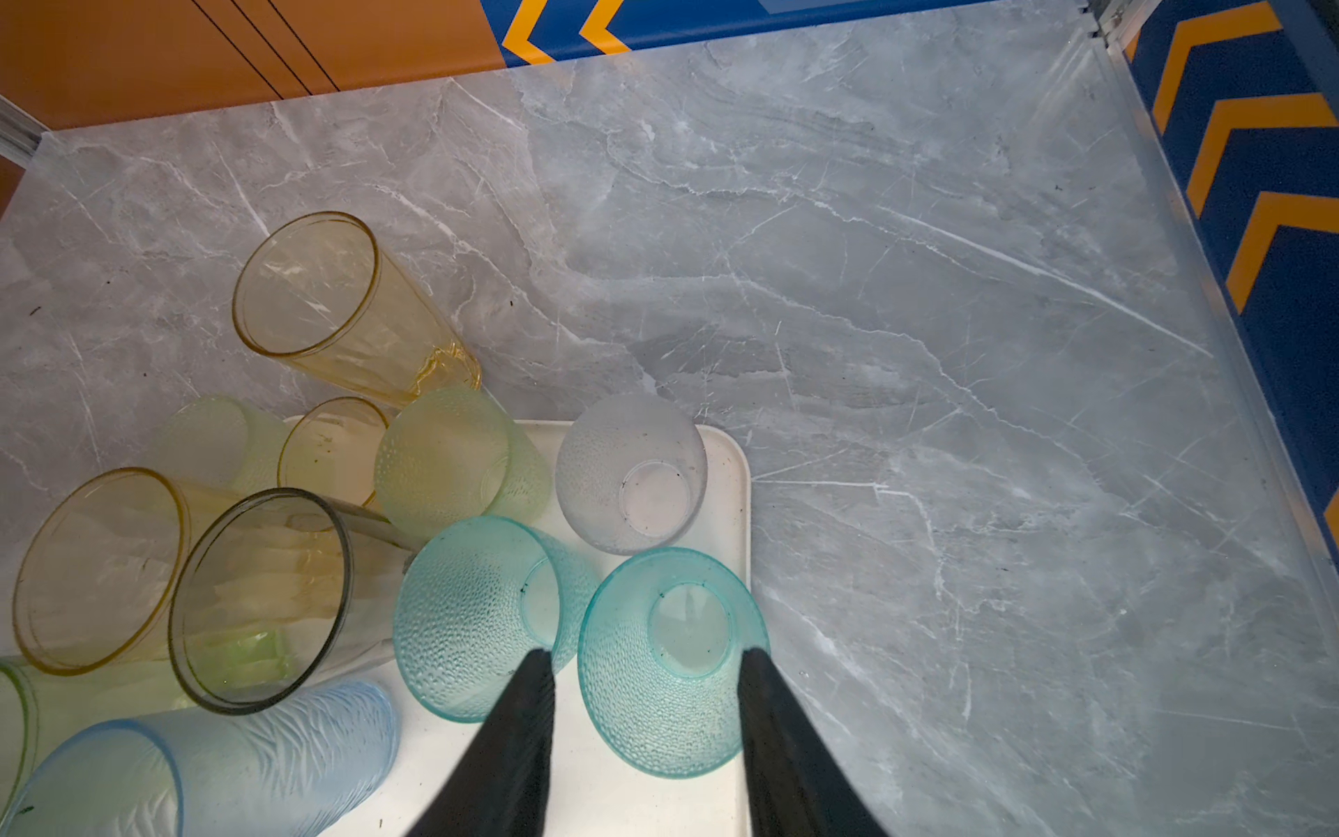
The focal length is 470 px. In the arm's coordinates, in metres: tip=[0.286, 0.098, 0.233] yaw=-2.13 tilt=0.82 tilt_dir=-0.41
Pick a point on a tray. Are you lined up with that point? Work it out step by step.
Tray: pixel (607, 797)
Spot straight below the gripper: (690, 626)
Error right in the image ≈ -0.060 m
Error up in the image ≈ -0.095 m
Image right, in the arm's axes = (cos(yaw), sin(yaw)) = (cos(-2.13), sin(-2.13)) = (-0.531, -0.848)
Image up, in the arm's axes = (-sin(yaw), cos(yaw)) = (0.848, -0.531)
Move = error right * image right + error up * image up = -0.060 * (-0.531, -0.848) + (-0.095) * (0.848, -0.531) = (-0.049, 0.101) m
Target = tip + move = (0.286, 0.098) + (-0.049, 0.101) = (0.237, 0.199) m
Length of the move = sqrt((-0.049)^2 + 0.101^2) = 0.112 m
Lined up (within 0.02 m)? 0.112 >= 0.02, so no
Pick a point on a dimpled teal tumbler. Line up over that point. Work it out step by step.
Dimpled teal tumbler: pixel (671, 626)
Spot straight below the gripper: (690, 626)
Error right in the image ≈ -0.007 m
Error up in the image ≈ 0.000 m
Image right, in the arm's axes = (cos(yaw), sin(yaw)) = (cos(-2.13), sin(-2.13)) = (-0.531, -0.848)
Image up, in the arm's axes = (-sin(yaw), cos(yaw)) = (0.848, -0.531)
Move = error right * image right + error up * image up = -0.007 * (-0.531, -0.848) + 0.000 * (0.848, -0.531) = (0.004, 0.006) m
Target = tip + move = (0.286, 0.098) + (0.004, 0.006) = (0.290, 0.104) m
Length of the move = sqrt(0.004^2 + 0.006^2) = 0.007 m
Lined up already (within 0.02 m)? 0.007 < 0.02, so yes
